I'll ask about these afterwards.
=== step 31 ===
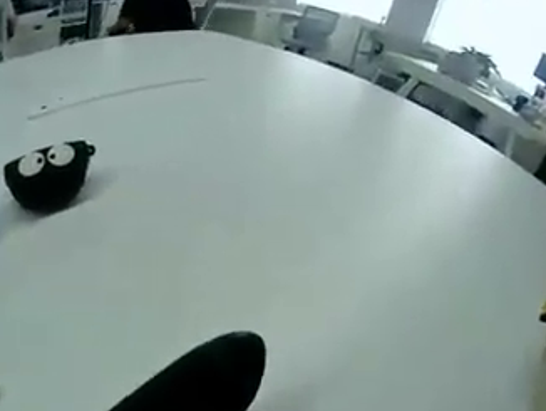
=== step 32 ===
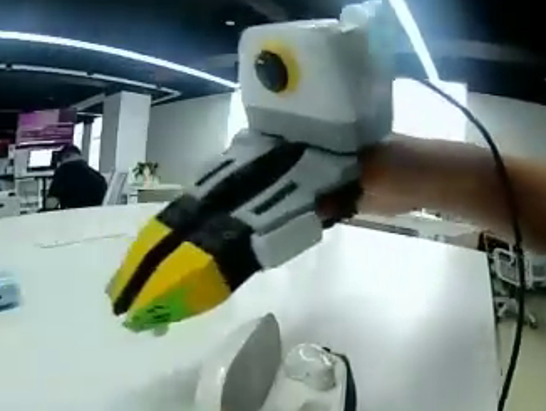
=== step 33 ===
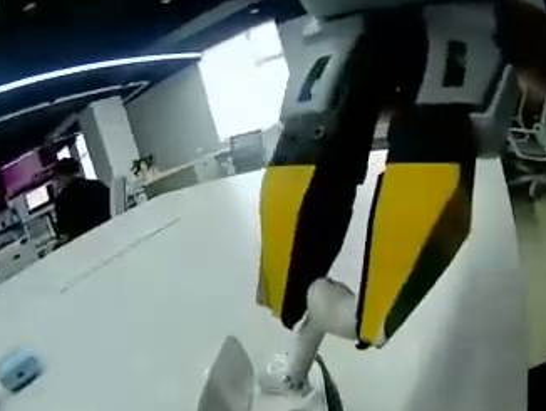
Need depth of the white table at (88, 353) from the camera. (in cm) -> 25.1 cm
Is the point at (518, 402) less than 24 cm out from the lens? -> Yes
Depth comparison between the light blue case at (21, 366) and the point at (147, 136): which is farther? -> The point at (147, 136)
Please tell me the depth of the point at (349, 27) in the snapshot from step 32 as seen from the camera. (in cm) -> 15.4 cm
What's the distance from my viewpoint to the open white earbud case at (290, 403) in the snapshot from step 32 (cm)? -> 9.0 cm
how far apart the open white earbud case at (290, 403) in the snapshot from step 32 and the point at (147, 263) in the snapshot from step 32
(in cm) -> 10.0 cm
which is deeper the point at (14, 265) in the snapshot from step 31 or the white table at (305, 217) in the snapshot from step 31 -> The white table at (305, 217) in the snapshot from step 31
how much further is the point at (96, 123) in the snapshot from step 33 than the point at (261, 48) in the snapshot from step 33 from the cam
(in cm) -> 78.9 cm
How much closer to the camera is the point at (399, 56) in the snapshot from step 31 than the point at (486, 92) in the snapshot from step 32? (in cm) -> 181.6 cm
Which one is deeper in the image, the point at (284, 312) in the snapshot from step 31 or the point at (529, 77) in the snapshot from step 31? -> The point at (529, 77) in the snapshot from step 31
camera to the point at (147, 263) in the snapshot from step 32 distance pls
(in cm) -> 16.0 cm
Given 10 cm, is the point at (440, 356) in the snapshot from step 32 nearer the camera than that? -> No
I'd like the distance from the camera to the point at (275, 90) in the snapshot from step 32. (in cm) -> 17.1 cm
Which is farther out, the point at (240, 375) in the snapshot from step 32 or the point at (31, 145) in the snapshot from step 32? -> The point at (31, 145) in the snapshot from step 32
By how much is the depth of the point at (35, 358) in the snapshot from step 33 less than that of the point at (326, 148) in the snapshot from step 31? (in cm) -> 15.4 cm
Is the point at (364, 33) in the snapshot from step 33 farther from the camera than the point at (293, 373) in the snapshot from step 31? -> No
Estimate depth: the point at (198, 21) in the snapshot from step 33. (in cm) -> 439.7 cm
